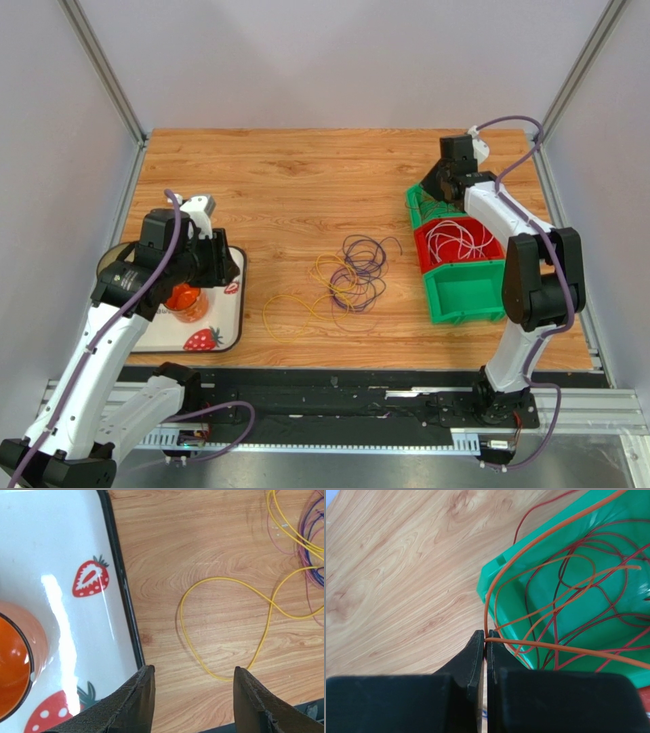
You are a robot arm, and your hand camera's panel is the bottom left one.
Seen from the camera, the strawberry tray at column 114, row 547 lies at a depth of 12.6 in.
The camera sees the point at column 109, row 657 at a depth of 13.1 in.
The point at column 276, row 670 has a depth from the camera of 14.7 in.
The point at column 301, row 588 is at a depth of 14.6 in.
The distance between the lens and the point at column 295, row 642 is 14.7 in.
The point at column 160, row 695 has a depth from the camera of 13.8 in.
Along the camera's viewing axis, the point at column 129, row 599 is 12.8 in out.
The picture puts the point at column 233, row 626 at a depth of 14.1 in.
